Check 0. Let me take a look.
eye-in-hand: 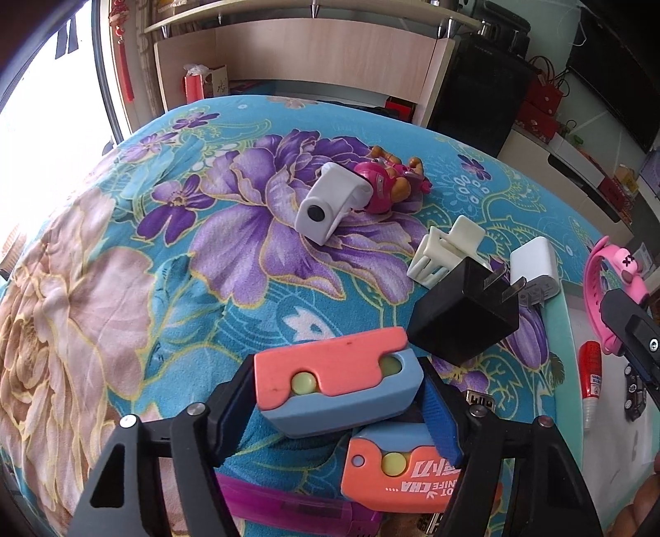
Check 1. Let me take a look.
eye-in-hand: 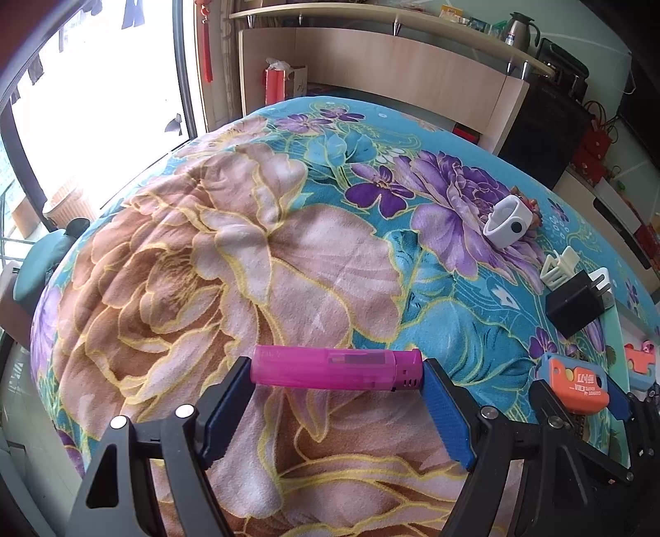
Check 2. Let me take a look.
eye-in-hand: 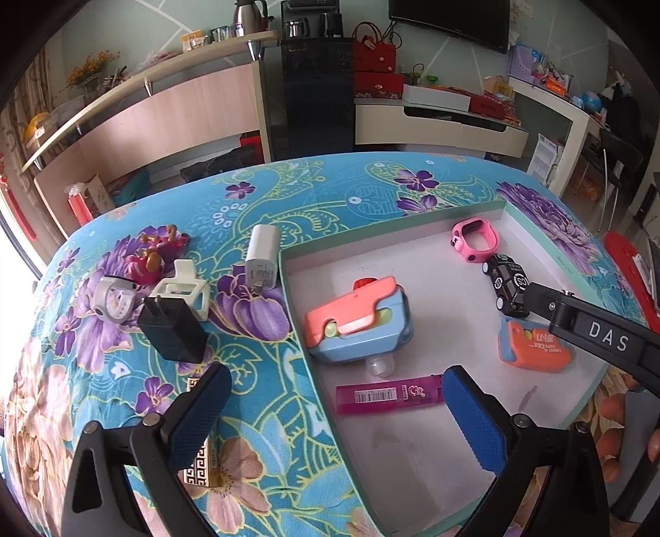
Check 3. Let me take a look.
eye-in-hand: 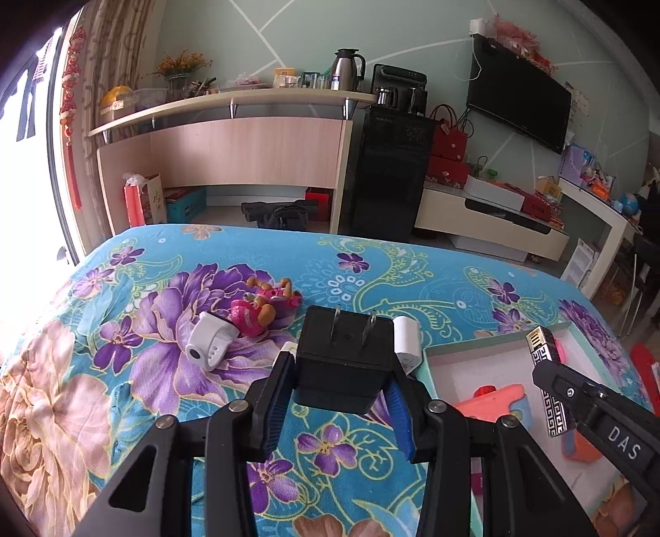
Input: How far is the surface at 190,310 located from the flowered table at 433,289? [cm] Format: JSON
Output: {"estimate_cm": 30.4}
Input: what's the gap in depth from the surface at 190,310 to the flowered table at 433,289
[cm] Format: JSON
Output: {"estimate_cm": 7.5}
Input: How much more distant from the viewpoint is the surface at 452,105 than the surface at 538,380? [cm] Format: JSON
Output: {"estimate_cm": 98.8}
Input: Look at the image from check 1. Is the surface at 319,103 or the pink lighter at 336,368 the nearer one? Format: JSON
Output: {"estimate": "pink lighter at 336,368"}
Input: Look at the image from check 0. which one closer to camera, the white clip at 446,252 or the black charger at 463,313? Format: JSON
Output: {"estimate": "black charger"}
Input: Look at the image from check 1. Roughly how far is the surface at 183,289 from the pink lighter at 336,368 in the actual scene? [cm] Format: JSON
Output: {"estimate_cm": 10.8}
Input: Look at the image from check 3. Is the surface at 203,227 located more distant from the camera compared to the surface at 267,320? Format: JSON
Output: {"estimate": true}
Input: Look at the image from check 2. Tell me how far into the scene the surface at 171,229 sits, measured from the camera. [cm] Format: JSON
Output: {"estimate_cm": 24.7}
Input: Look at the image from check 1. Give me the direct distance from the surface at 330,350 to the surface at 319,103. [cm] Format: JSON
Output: {"estimate_cm": 40.7}
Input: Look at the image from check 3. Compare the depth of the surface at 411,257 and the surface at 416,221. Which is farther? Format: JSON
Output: {"estimate": "surface at 416,221"}
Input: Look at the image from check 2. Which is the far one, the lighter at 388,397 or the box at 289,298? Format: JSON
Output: {"estimate": "box"}
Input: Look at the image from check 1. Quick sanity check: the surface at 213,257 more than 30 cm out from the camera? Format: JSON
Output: {"estimate": false}
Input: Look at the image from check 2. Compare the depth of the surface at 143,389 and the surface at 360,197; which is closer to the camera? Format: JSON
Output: {"estimate": "surface at 143,389"}
